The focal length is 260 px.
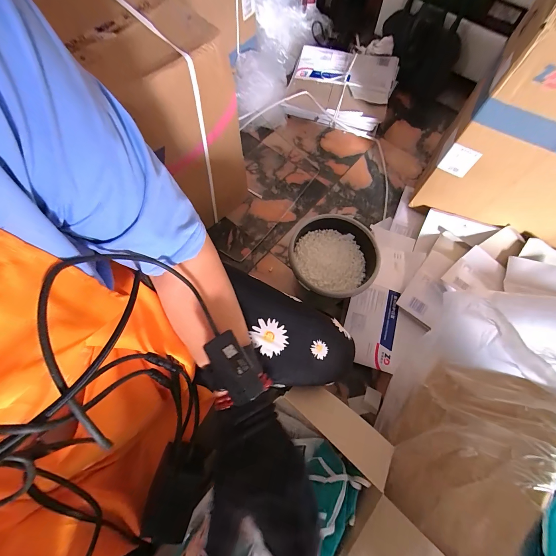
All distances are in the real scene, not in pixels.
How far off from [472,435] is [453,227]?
79.7 cm

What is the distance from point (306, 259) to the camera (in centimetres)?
73.1

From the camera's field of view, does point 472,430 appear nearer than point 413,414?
Yes

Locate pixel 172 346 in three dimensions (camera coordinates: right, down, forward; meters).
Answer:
(-0.124, 0.081, 0.306)

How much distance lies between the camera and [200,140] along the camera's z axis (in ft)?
2.198

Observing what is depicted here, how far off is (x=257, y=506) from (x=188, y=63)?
0.738 metres

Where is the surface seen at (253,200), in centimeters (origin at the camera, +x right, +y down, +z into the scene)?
(-10.0, -31.2, 103.6)

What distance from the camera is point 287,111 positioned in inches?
45.03

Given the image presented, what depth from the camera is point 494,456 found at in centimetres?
32.5

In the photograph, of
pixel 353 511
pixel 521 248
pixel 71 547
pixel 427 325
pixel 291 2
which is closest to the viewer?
pixel 71 547

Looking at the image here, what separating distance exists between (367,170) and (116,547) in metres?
1.269

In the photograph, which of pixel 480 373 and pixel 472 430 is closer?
pixel 472 430

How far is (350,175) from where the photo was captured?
3.668 feet

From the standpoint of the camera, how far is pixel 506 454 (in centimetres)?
31.7

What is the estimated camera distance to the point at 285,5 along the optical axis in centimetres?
122.2

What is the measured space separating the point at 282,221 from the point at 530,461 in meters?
0.882

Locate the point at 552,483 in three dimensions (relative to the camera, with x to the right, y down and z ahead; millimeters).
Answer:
(299, 224, 282)

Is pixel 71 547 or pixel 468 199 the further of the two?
pixel 468 199

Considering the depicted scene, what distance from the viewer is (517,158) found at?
0.735 m

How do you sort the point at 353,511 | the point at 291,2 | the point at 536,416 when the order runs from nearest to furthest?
the point at 536,416 < the point at 353,511 < the point at 291,2

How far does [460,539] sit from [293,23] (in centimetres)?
172.4

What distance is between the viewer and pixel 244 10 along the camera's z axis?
967 millimetres

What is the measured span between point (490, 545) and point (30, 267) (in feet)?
1.620
